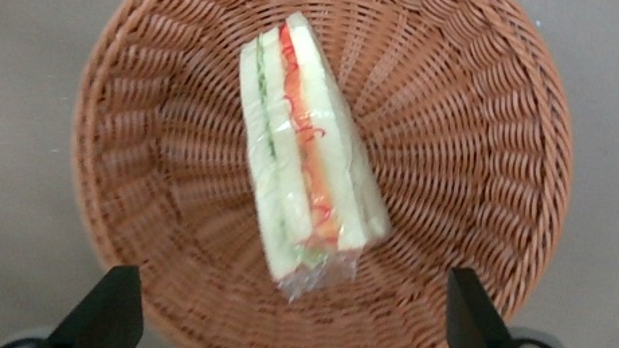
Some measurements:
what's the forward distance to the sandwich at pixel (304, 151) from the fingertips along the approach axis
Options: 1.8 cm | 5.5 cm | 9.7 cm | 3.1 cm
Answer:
9.7 cm
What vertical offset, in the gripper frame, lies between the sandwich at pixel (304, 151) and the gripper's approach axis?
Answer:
Up 1.6 cm.
